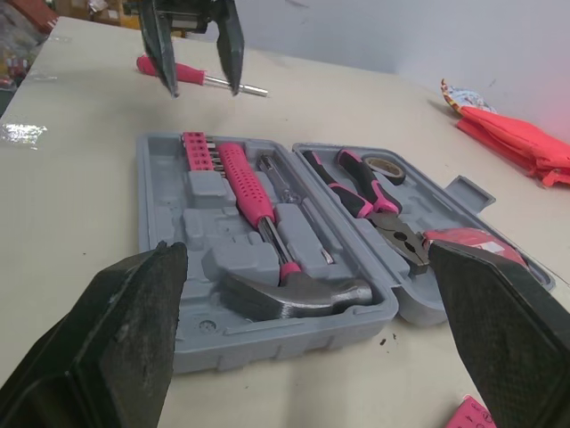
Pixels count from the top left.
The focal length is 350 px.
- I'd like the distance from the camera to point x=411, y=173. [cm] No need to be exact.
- It's 34 cm away.
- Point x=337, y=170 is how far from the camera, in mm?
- Somewhere near 306 mm.
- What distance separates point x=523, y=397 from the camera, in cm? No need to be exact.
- Looks like 6 cm.
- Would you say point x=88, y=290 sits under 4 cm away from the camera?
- Nope.
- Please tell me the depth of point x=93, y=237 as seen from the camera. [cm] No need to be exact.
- Roughly 18 cm from the viewpoint.
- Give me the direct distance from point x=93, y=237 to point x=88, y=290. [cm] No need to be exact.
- I'd say 13 cm.
